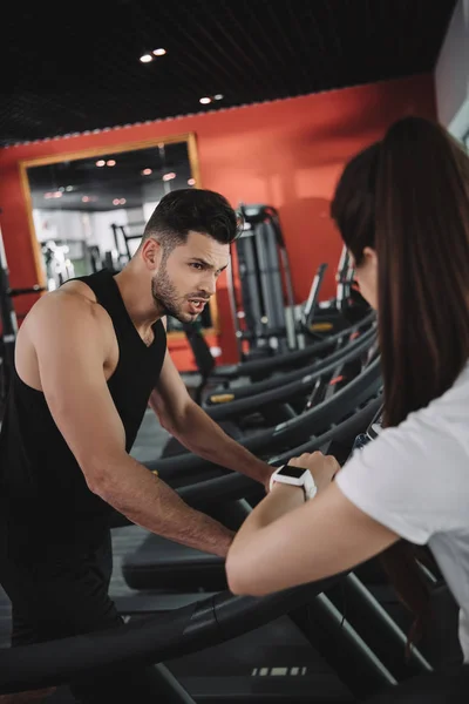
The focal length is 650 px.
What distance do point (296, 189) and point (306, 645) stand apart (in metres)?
6.56

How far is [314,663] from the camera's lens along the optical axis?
214cm

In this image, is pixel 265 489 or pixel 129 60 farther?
pixel 129 60

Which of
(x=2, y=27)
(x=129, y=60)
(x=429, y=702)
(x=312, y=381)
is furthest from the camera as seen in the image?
(x=129, y=60)

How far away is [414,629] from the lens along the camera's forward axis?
0.98 m

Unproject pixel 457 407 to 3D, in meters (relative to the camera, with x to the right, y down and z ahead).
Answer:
(0.26, 0.06, 0.75)

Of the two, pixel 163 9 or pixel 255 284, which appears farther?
pixel 255 284

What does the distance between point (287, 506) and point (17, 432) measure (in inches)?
31.8

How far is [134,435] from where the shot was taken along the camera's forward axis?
64.9 inches

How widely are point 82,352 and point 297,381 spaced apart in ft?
6.61

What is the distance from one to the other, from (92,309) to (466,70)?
458 centimetres

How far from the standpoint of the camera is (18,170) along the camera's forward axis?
8773mm

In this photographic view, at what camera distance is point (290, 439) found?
2350mm

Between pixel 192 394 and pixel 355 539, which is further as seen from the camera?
pixel 192 394

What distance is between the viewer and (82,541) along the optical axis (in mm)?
1620

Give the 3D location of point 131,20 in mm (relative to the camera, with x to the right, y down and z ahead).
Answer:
(-760, -2453, 4805)

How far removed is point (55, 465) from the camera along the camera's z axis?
4.99 feet

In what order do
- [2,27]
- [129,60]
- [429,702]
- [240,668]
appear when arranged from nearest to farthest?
[429,702]
[240,668]
[2,27]
[129,60]

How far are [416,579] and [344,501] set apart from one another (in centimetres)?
33

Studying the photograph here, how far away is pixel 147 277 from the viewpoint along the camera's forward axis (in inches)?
62.9

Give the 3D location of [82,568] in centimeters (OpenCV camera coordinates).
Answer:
(-38, 54, 162)

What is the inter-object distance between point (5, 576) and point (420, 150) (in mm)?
1402

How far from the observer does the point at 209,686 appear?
81.7 inches
